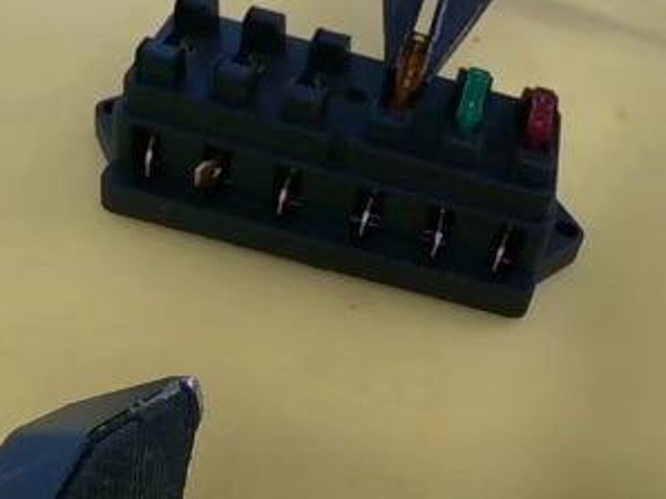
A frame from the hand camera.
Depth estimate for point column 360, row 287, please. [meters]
0.194 m
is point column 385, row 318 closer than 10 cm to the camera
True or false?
false
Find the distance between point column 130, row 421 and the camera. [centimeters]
8.4 cm
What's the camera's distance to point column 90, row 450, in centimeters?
7.4 cm
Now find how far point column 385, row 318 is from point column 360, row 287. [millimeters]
10 mm
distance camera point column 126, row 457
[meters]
0.081 m
